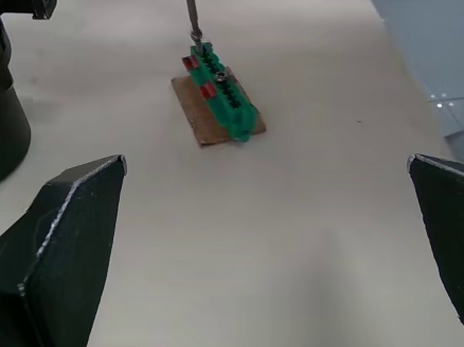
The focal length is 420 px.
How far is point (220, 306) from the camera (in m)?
0.12
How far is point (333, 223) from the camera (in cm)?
14.3
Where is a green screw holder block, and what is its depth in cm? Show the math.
Location: (232, 111)
Edge pixels: (207, 102), (237, 82)
Size in pixels = √((237 − 207)² + (102 − 82)²) = 36 px
Physical size ≈ 1.4 cm
Distance = focal length × physical size ÷ size in pixels = 420 × 1.4 ÷ 36 = 16.3 cm
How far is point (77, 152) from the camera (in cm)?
15.7
